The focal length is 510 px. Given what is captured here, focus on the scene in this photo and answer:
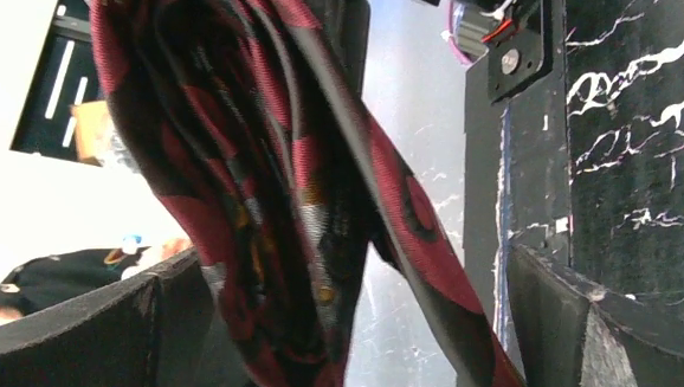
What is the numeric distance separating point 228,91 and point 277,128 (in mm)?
16

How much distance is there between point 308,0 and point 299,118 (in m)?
0.042

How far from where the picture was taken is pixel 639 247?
255 mm

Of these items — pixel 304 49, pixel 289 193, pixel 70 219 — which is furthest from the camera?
pixel 70 219

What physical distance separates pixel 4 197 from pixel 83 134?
1.270ft

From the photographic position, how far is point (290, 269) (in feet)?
0.397

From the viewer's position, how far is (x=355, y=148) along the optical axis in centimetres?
9.6

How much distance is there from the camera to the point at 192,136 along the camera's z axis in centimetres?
10.9

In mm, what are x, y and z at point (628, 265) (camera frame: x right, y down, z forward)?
(153, 38, 260)

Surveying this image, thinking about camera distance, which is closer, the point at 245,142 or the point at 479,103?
the point at 245,142

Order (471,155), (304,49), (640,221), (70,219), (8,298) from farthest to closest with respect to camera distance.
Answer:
1. (70,219)
2. (8,298)
3. (471,155)
4. (640,221)
5. (304,49)

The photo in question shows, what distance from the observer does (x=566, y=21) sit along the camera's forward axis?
34.9 cm

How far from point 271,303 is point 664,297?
210 millimetres

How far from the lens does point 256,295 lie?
11.9 centimetres

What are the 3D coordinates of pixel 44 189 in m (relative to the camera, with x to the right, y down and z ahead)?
(-1.218, -0.015, 2.214)

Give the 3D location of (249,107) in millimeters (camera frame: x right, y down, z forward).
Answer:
(-20, -19, 113)

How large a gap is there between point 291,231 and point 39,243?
2329 mm

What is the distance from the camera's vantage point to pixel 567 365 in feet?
0.321

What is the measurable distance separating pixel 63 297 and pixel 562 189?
1.068 meters

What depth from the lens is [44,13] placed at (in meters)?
2.514

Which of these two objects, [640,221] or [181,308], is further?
[640,221]

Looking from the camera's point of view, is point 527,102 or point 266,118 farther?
point 527,102

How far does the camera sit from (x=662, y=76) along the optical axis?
0.856ft
